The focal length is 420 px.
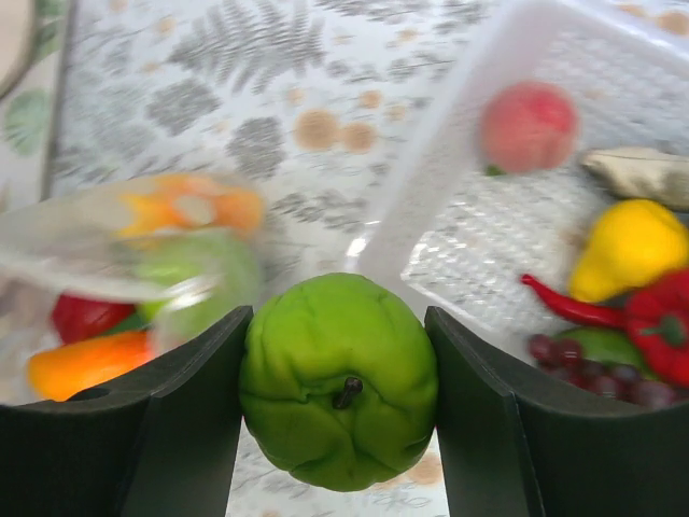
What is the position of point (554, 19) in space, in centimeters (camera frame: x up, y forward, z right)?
(16.8, 28.9, 14.5)

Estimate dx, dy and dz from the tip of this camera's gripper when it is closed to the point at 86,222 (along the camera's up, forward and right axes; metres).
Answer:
(0.041, 0.078, -0.139)

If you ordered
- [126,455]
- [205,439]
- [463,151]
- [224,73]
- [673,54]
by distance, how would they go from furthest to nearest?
[224,73], [463,151], [673,54], [205,439], [126,455]

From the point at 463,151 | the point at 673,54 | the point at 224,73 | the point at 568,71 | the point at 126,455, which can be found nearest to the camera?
the point at 126,455

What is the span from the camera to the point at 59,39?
0.428 meters

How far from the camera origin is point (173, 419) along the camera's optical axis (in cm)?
7.9

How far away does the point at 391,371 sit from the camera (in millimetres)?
111

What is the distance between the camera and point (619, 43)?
0.282m

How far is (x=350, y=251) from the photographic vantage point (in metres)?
0.291

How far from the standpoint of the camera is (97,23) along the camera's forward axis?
17.01 inches

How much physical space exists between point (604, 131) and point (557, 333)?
0.174 meters

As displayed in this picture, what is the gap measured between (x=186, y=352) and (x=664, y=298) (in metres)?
0.316

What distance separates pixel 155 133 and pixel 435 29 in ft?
0.951

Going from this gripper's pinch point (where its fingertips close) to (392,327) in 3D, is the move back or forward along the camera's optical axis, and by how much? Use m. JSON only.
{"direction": "back", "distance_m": 0.032}

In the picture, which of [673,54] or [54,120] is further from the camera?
[54,120]

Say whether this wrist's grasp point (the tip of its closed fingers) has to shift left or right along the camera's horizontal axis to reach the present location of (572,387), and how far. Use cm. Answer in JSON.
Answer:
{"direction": "right", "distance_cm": 4.4}

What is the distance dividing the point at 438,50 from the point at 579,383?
310 millimetres

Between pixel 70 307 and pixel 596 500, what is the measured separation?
0.383 m

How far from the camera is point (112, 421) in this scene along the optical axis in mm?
58

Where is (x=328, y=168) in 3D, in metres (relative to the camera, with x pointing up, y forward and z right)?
(0.089, 0.400, -0.015)

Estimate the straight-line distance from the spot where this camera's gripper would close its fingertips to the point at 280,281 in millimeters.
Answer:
259

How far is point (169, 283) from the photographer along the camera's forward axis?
18.3 cm

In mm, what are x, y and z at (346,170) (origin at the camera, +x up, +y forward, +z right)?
(87, 398, 1)

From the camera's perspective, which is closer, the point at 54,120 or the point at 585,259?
the point at 585,259

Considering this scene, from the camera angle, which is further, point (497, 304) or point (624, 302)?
point (497, 304)

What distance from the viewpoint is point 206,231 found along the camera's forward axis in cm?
25.2

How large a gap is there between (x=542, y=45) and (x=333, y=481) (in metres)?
0.330
